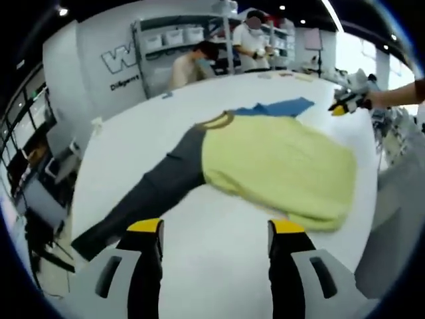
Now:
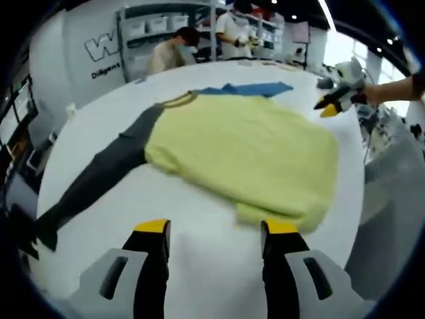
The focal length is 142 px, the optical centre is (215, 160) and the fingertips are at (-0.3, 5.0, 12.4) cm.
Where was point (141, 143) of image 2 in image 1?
[194, 165]
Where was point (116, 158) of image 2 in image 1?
[170, 179]
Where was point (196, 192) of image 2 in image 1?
[255, 208]
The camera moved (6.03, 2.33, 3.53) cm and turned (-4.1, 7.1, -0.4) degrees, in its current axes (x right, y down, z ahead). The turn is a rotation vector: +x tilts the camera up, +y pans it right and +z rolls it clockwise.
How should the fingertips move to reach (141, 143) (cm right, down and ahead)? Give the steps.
In image 1: (194, 165)
Lens distortion: too large to triangulate
Estimated depth ≈ 25.6 cm
Right of the camera ≈ -14.8 cm
Down from the camera ≈ -3.2 cm
Offset = (right, down, depth) - fingertips = (-14.8, -3.2, 25.6) - (-0.3, 5.0, 12.4) = (-14.5, -8.2, 13.2) cm
Between the fingers? no
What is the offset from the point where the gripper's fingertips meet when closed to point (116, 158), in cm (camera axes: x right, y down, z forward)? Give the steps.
In image 1: (170, 179)
Lens distortion: too large to triangulate
Estimated depth ≈ 22.0 cm
Right of the camera ≈ -18.7 cm
Down from the camera ≈ -0.3 cm
Offset = (right, down, depth) - fingertips = (-18.7, -0.3, 22.0) - (-0.3, 5.0, 12.4) = (-18.4, -5.3, 9.6) cm
Between the fingers? no
